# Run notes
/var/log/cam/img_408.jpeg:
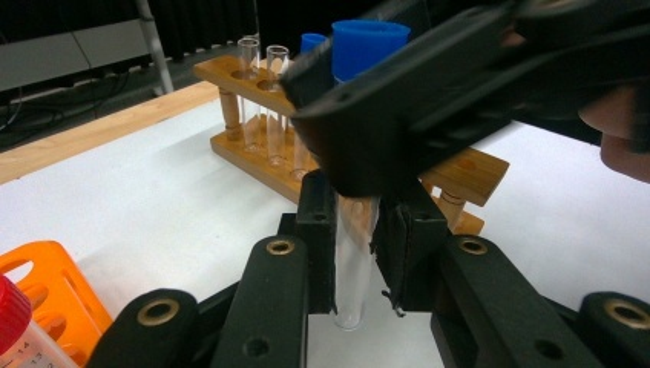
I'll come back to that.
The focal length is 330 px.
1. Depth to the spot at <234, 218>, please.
10.2 in
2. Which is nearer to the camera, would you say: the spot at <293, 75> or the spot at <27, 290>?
the spot at <293, 75>
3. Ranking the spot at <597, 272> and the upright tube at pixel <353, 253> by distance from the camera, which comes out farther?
the spot at <597, 272>
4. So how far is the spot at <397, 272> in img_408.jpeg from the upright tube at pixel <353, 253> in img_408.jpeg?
0.5 in
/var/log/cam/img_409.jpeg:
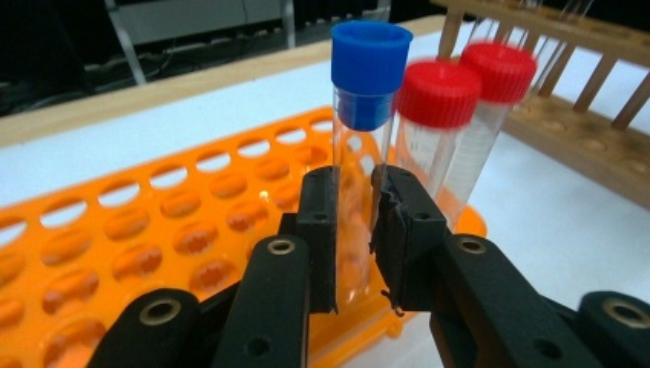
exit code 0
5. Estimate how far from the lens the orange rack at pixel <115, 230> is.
5.5 in
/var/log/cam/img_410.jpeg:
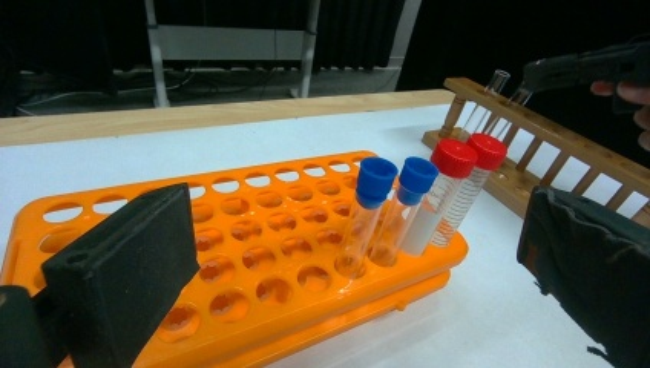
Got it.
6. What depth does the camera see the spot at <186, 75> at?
76.8 in
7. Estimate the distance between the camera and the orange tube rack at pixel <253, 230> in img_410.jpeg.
7.9 in
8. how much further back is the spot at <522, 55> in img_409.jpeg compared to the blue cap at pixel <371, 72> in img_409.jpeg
1.4 in
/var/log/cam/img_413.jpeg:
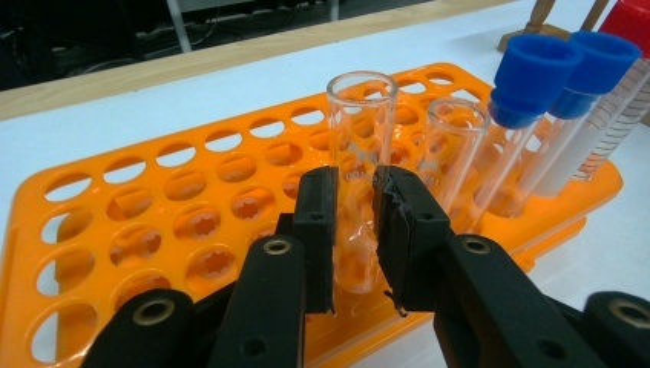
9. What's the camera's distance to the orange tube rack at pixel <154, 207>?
5.3 in
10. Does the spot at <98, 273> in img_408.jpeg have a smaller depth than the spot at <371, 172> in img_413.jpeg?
no
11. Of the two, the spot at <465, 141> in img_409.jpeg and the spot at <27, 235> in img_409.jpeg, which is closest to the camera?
the spot at <465, 141> in img_409.jpeg
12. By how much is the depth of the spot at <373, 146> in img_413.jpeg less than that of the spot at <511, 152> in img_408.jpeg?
10.5 in
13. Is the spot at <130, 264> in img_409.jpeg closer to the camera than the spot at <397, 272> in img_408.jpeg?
no
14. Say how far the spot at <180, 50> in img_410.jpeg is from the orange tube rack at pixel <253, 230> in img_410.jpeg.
63.2 in
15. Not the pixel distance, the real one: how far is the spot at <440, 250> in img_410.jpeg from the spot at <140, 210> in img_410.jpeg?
7.1 in
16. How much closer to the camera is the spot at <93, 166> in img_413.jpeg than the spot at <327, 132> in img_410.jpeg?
10.2 in
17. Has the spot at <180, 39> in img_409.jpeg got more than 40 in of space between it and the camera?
yes
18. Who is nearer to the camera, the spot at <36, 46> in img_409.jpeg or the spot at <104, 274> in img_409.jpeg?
the spot at <104, 274> in img_409.jpeg
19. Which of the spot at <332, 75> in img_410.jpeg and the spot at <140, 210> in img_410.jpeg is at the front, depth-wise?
the spot at <140, 210> in img_410.jpeg
